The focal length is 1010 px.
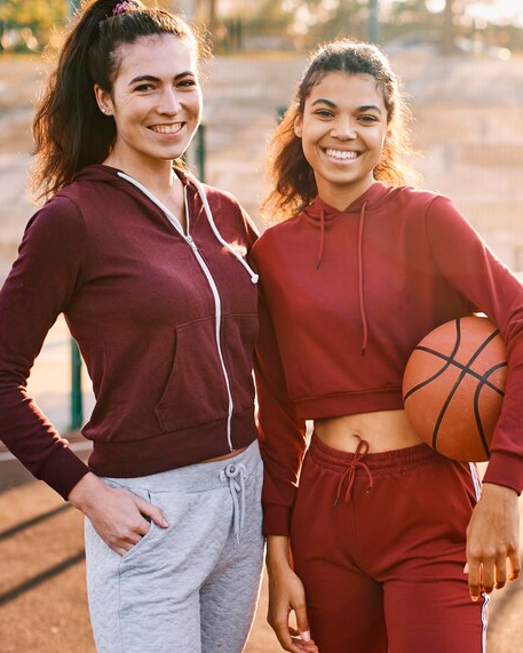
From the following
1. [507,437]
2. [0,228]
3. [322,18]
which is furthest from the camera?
[322,18]

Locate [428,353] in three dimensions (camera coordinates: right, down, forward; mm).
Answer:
(391, 64, 2360)

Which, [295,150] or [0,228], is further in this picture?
[0,228]

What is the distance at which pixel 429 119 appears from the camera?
2567 centimetres

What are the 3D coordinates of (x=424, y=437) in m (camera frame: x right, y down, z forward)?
(0.38, 0.26, 2.36)

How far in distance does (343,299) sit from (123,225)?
0.58 m

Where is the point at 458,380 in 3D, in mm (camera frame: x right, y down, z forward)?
(457, 125, 2339)

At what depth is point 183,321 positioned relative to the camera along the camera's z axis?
2264 millimetres

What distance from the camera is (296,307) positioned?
252 cm

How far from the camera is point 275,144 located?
2.95 m

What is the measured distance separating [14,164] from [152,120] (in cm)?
1907

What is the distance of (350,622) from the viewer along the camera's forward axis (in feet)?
8.02

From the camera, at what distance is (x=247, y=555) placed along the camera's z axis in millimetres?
2460

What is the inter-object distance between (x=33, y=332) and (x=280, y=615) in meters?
0.95

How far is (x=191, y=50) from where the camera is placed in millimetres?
2493

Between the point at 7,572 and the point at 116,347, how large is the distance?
267 cm

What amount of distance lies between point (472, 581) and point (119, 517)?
0.78 metres

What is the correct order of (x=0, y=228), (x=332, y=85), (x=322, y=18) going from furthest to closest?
1. (x=322, y=18)
2. (x=0, y=228)
3. (x=332, y=85)

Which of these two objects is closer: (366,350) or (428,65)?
(366,350)

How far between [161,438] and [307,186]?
0.95 m

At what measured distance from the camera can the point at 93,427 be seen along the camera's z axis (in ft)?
7.68

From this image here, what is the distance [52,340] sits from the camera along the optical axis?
34.6 feet
